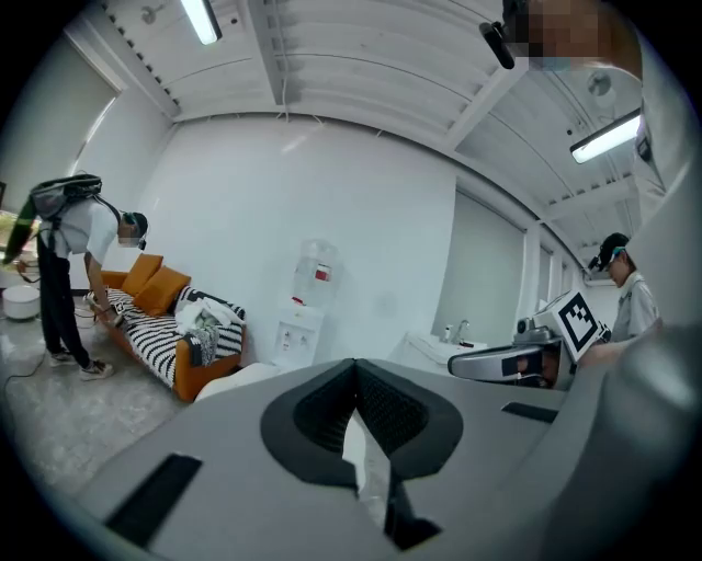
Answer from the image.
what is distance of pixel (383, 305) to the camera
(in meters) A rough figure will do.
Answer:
roughly 1.36 meters
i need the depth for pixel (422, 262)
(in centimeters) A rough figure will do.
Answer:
roughly 141 centimeters
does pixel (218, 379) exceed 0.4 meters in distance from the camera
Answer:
yes
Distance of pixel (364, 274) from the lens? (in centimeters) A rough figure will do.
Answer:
roughly 135 centimeters
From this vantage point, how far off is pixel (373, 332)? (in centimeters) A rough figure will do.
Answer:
roughly 134 centimeters
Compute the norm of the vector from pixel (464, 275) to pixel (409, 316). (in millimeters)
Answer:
roughly 771 millimeters
